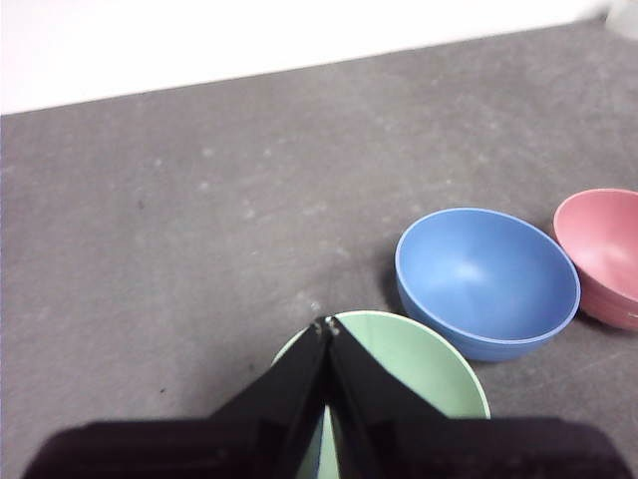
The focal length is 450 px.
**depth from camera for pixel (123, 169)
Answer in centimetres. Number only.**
59.6

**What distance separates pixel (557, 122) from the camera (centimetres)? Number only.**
67.9

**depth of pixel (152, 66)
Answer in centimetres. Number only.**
71.5

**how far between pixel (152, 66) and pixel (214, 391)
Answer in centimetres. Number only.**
55.1

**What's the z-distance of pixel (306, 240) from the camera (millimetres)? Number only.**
506

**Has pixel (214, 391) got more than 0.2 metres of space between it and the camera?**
Yes.

